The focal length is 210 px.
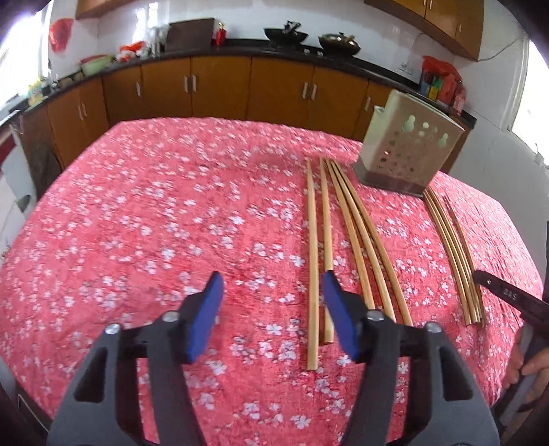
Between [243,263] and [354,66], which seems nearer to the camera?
[243,263]

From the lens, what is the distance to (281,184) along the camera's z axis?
25.0cm

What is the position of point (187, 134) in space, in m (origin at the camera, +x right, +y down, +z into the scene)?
(-0.145, -0.151, 0.312)

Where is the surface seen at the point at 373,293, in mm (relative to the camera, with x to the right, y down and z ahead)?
(88, 61, 165)

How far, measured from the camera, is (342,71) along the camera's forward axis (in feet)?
3.30

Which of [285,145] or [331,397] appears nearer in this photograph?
[331,397]

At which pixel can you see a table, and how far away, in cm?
[144,213], 18.9 cm

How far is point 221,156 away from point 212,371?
0.25 meters

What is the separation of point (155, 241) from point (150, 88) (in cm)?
145.0

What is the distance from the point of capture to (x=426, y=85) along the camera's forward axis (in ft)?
4.02

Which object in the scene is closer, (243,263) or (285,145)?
(243,263)

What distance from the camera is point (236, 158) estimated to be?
276 mm

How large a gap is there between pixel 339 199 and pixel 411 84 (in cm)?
214.7

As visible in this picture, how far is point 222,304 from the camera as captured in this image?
0.14 metres

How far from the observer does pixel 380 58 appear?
1.26 meters

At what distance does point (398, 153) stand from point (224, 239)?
0.803ft

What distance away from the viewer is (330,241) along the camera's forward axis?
193 millimetres

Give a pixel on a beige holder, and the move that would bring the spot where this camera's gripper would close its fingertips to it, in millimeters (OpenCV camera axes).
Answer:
(408, 151), offset (183, -133, 101)

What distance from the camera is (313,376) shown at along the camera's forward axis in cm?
11.5
